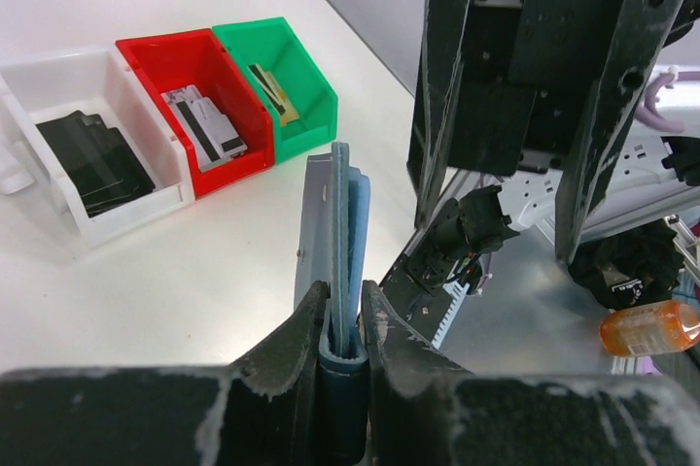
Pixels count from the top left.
[INFO] camera depth of the white bin at x=56, y=83: 42.8 cm
[INFO] the white bin at x=56, y=83 width, estimated: 12.6 cm
